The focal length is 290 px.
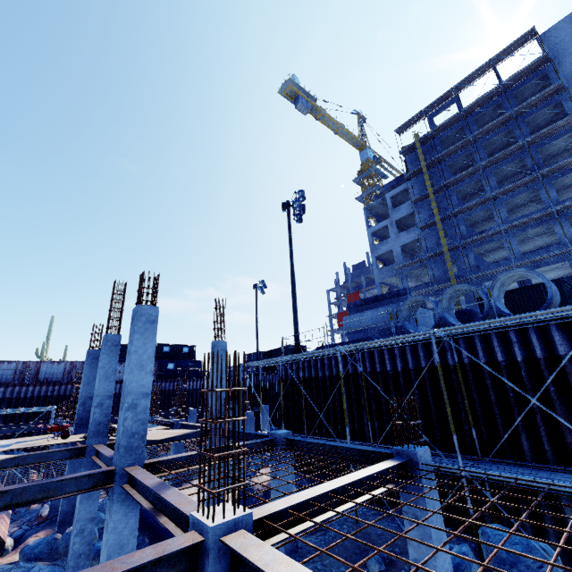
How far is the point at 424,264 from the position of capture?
36062mm

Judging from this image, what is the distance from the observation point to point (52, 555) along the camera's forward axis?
12195mm

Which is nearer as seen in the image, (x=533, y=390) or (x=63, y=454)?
(x=533, y=390)

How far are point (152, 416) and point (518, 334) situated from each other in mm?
22229

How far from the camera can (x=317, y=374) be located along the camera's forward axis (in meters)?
15.2

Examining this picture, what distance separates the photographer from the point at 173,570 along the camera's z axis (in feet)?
10.7

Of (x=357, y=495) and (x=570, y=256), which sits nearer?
(x=357, y=495)

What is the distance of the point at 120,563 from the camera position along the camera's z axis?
3025 mm

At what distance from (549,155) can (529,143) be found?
12.4 feet

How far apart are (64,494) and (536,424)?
40.6ft

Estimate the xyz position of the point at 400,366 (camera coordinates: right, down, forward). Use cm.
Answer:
(468, 330, 1166)

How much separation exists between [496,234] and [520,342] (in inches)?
1067

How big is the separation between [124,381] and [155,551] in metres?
5.57

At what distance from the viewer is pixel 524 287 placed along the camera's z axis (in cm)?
2389

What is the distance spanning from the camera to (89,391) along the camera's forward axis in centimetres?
1496

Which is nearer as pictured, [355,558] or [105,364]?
[355,558]

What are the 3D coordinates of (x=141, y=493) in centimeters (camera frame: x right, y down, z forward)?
(-309, 445, 612)

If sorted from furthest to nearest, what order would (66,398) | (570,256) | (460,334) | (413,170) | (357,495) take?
(413,170)
(66,398)
(570,256)
(460,334)
(357,495)

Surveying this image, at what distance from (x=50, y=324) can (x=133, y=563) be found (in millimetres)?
49882

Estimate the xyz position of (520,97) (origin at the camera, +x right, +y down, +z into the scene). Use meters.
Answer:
(26.99, -21.65, 32.91)

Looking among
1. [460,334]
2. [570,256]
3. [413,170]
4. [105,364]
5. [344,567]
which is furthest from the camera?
[413,170]

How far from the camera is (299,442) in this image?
9586mm

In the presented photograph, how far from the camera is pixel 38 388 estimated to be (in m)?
28.2
